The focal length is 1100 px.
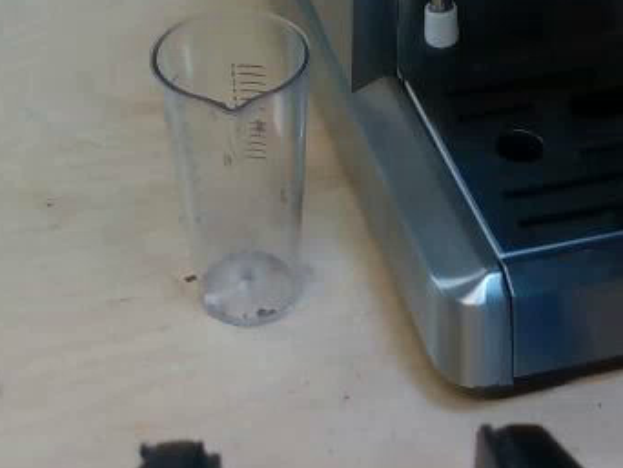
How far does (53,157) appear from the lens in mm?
510

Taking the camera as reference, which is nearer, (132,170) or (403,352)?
(403,352)

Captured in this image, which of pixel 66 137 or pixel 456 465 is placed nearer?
pixel 456 465

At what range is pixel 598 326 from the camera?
1.270 feet

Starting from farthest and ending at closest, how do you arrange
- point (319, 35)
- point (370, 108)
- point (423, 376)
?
point (319, 35)
point (370, 108)
point (423, 376)

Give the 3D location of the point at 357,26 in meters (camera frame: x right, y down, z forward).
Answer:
(0.019, -0.083, 0.443)

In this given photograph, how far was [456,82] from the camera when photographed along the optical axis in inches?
17.82

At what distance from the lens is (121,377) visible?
416 mm

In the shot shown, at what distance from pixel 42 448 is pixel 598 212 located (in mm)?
216

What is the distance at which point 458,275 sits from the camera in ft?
1.237

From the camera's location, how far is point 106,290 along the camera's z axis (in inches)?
17.68

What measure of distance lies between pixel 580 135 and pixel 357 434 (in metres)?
0.144

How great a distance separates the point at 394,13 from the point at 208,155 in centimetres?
11.3

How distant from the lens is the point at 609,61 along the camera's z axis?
46.2cm

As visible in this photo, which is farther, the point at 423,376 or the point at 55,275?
the point at 55,275

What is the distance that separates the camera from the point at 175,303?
0.443 metres

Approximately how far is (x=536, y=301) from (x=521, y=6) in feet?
0.457

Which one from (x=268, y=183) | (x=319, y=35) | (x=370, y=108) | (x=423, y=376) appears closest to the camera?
(x=268, y=183)

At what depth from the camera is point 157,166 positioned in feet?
1.656

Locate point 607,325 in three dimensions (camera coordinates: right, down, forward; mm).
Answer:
(104, 32, 388)

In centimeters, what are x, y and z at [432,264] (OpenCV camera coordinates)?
(4.2, 1.1, 38.4)

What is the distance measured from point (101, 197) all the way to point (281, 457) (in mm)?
162

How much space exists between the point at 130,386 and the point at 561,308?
161 mm
